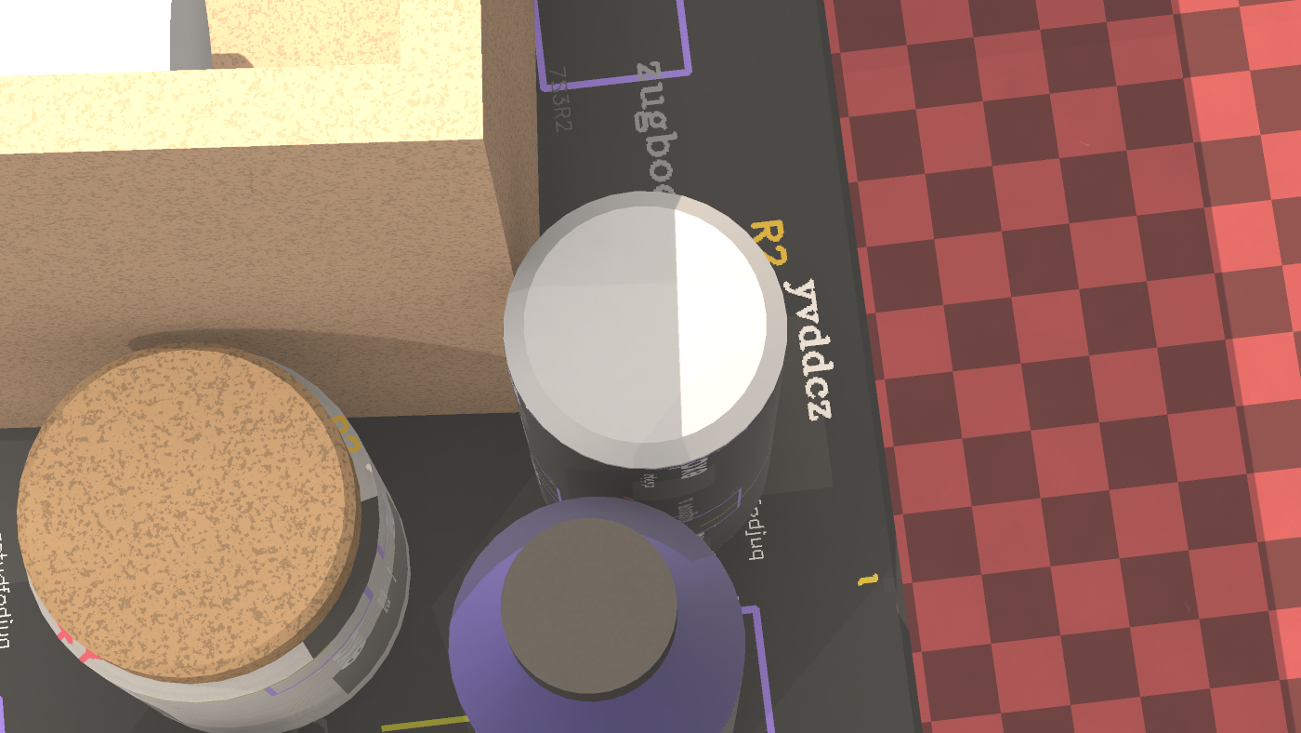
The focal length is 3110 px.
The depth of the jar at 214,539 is 603 mm.
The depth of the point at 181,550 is 603 mm.
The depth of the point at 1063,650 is 1535 mm.
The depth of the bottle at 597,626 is 527 mm.
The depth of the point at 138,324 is 612 mm.
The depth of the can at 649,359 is 574 mm.
